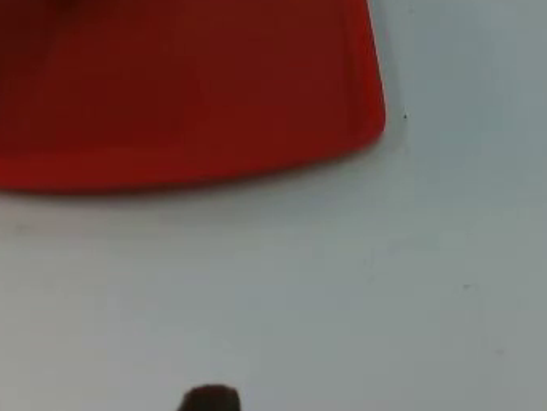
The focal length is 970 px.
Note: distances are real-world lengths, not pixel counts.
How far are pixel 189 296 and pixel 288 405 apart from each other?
0.074m

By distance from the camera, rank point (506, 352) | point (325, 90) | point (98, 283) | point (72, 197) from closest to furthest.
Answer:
point (506, 352) < point (98, 283) < point (72, 197) < point (325, 90)

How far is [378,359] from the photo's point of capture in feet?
1.424

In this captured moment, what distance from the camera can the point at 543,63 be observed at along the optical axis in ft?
1.797

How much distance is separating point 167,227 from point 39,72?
138 millimetres

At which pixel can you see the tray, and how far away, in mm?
(205, 13), 583 mm

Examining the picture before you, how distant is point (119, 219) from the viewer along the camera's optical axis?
1.612ft

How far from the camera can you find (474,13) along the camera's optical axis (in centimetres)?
57.7

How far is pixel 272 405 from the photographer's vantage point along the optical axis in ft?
1.387

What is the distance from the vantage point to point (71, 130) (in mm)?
528

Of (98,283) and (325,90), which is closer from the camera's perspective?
(98,283)

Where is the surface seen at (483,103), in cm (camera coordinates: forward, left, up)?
(53.0, -11.5, 5.6)

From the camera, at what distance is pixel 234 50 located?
1.844 feet

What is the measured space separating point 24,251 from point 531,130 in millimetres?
269

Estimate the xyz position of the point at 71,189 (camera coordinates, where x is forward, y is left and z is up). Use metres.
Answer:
(0.505, 0.104, 0.008)

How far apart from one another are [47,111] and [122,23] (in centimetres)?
8.0

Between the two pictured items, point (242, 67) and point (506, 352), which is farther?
point (242, 67)

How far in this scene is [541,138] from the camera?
51.2cm
